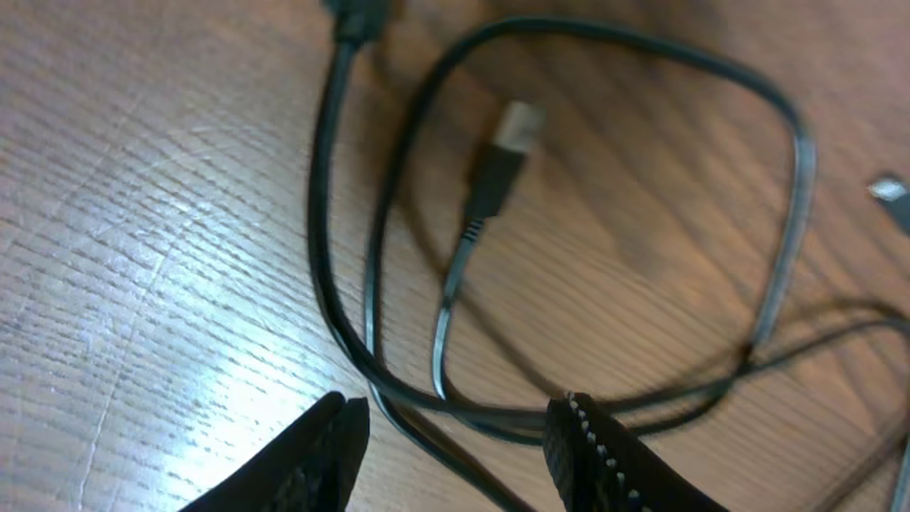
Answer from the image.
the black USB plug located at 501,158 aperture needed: 0.012 m
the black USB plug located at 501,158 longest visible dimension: 0.038 m
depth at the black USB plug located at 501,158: 0.135 m
